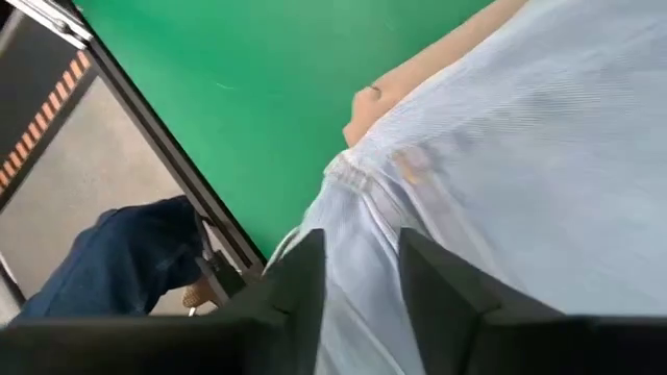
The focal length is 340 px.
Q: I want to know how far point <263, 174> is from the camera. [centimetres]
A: 26.2 cm
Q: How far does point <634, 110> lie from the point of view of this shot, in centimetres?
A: 18.8 cm
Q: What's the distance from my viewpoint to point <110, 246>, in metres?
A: 0.548 m
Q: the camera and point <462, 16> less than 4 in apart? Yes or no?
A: no
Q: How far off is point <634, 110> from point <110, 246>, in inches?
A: 25.9 in
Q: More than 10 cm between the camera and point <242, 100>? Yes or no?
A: yes
